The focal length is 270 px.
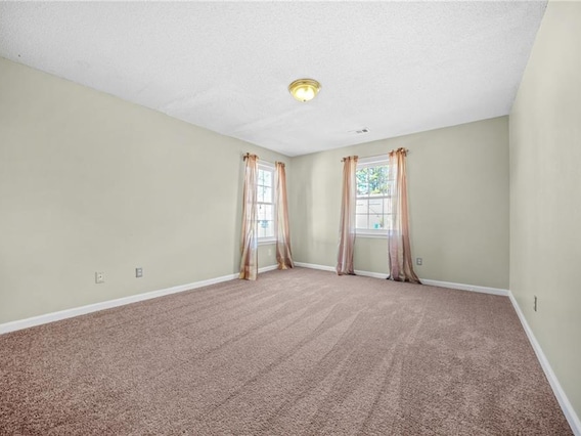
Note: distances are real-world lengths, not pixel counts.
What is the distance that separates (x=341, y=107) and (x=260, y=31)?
1608 millimetres

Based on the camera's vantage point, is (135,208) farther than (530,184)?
Yes

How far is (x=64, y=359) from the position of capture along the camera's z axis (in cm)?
193

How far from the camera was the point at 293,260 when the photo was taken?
5774 mm

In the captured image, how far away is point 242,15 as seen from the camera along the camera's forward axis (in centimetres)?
190

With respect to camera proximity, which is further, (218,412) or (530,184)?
(530,184)

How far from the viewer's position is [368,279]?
4484 mm

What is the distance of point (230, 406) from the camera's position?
1.46 metres

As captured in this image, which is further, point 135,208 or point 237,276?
point 237,276

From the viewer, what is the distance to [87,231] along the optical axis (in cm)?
287

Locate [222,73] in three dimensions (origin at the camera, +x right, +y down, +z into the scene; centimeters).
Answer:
(-67, -142, 263)

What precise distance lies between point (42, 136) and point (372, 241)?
4.62 m

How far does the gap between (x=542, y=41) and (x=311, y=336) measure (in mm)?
2839

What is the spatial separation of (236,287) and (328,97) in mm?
2848

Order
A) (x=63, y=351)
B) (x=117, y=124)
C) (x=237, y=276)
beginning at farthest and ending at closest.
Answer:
(x=237, y=276)
(x=117, y=124)
(x=63, y=351)

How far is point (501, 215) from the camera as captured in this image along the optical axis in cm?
367

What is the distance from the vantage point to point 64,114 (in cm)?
272

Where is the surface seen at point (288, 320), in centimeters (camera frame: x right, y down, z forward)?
(-2, 103, 271)

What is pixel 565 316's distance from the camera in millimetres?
1509

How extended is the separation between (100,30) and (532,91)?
3.50 m

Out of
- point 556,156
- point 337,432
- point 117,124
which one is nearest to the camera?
point 337,432

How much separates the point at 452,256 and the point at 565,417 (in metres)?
2.85

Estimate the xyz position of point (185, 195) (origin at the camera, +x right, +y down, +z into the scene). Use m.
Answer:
(-1.50, -0.31, 3.83)
